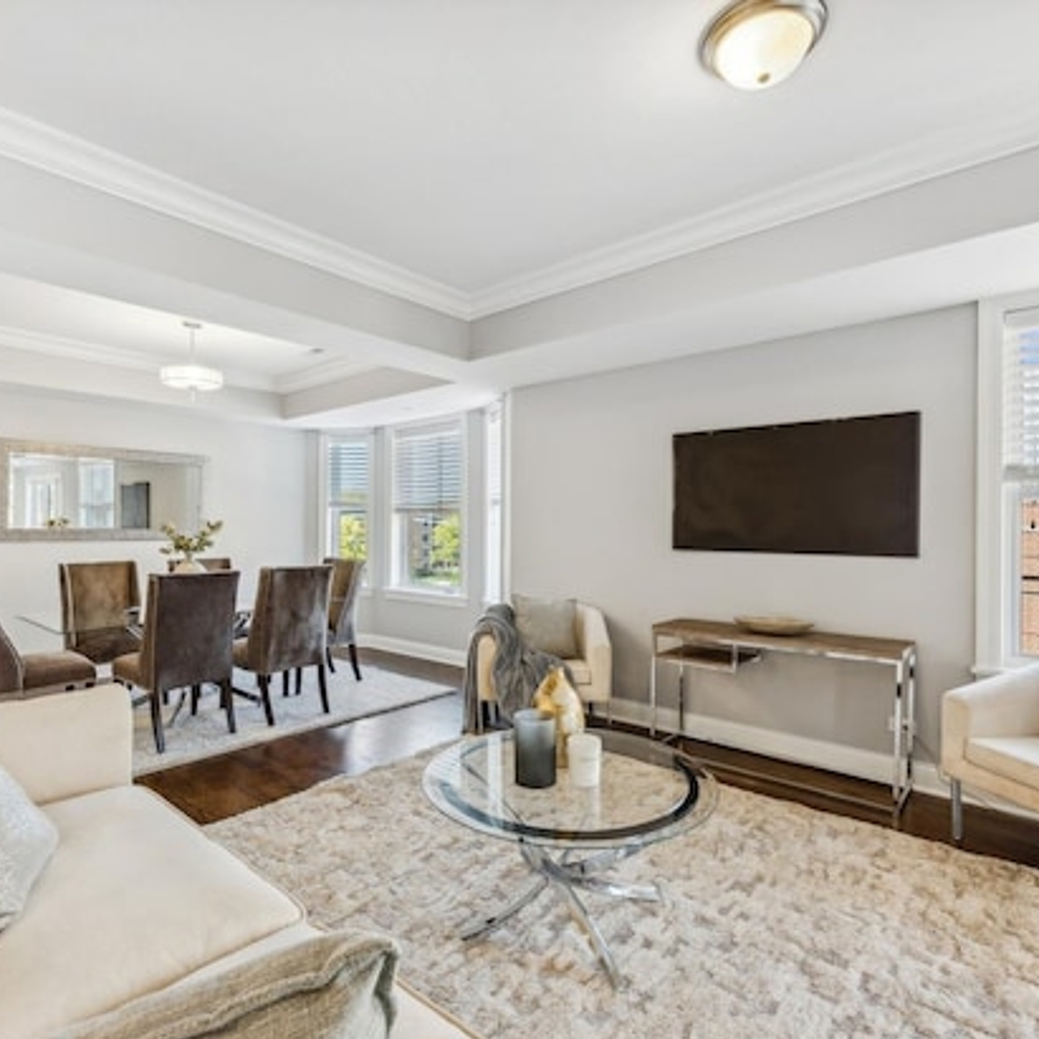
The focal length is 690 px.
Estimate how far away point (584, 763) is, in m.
2.129
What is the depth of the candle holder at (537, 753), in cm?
210.7
